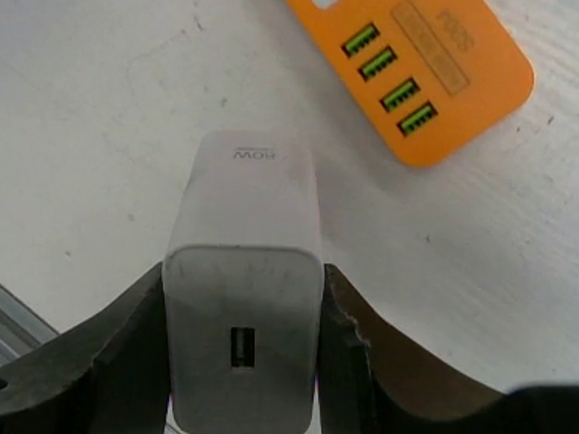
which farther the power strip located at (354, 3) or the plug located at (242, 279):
The power strip.
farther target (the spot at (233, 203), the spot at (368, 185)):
The spot at (368, 185).
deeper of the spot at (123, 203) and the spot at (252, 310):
The spot at (123, 203).
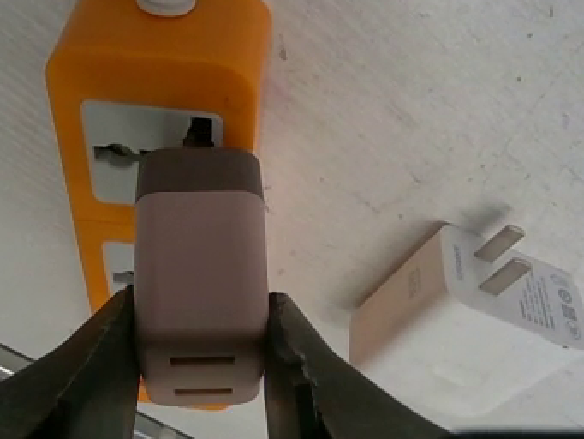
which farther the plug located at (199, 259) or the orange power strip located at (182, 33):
The orange power strip.
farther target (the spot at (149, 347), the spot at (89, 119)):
The spot at (89, 119).
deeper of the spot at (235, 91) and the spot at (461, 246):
The spot at (461, 246).
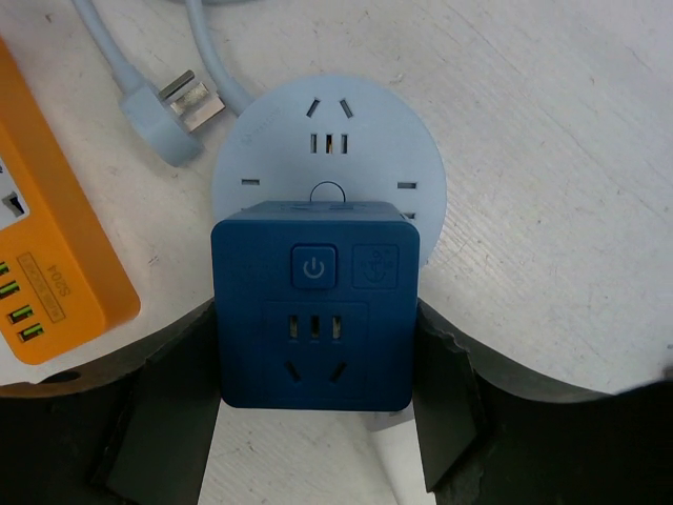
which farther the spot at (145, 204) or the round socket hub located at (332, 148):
The spot at (145, 204).
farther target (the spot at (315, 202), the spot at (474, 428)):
The spot at (315, 202).
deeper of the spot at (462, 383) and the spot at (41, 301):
The spot at (41, 301).
